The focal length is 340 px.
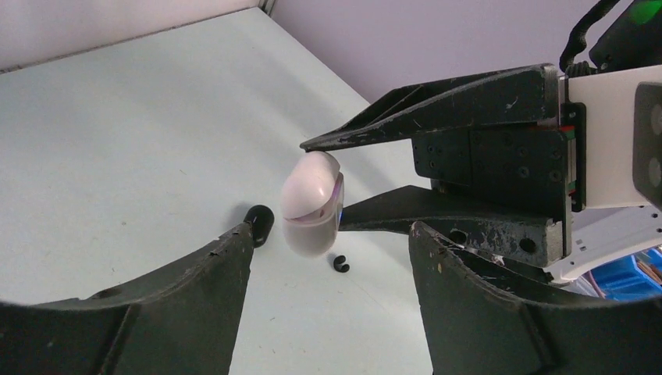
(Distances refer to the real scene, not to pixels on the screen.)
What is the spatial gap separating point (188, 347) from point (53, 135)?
46.0 cm

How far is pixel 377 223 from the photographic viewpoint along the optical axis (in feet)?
0.61

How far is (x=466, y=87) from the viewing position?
0.499 ft

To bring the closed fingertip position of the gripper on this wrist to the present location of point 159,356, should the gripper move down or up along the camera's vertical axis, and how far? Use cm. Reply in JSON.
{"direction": "down", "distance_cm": 1.7}

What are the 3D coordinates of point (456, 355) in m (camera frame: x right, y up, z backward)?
(0.033, -0.045, -0.091)

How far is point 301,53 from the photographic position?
78.4 cm

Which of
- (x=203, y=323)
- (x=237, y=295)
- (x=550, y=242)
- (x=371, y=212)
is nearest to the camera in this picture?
(x=203, y=323)

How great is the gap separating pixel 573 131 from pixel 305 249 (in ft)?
0.42

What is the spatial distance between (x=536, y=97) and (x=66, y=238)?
1.452 feet

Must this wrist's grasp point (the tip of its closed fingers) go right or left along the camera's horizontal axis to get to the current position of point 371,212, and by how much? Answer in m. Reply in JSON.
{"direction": "right", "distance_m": 0.024}

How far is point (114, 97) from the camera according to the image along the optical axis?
0.48 metres

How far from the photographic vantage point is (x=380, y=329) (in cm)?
48.9

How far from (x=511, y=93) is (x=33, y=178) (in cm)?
47.5

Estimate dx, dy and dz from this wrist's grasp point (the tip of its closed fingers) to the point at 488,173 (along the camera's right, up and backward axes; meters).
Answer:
(0.083, 0.027, -0.027)

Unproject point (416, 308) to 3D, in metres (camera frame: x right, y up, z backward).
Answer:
(0.134, -0.196, -0.542)

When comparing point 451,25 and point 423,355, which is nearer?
point 423,355

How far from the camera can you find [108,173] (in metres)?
0.42

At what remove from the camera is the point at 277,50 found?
29.28 inches

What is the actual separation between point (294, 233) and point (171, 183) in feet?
1.20

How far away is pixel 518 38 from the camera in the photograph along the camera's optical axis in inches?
25.56

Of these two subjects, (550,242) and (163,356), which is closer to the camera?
(163,356)

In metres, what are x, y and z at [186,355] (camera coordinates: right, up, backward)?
(-0.037, -0.042, -0.083)

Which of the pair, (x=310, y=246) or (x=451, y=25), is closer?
(x=310, y=246)

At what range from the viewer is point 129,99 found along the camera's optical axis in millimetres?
489

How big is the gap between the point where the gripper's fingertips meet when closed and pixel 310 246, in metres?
0.01

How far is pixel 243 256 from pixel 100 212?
348 millimetres

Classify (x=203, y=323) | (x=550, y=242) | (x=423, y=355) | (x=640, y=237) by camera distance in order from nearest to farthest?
1. (x=203, y=323)
2. (x=550, y=242)
3. (x=640, y=237)
4. (x=423, y=355)
